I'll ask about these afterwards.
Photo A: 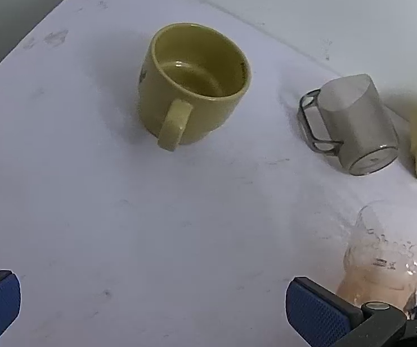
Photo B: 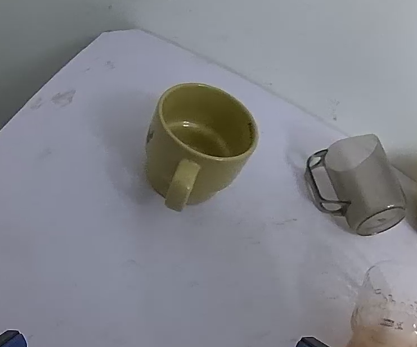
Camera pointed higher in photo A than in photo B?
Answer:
No.
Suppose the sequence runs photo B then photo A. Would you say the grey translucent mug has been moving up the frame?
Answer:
Yes.
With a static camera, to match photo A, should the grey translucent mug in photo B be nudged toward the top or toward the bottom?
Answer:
Toward the top.
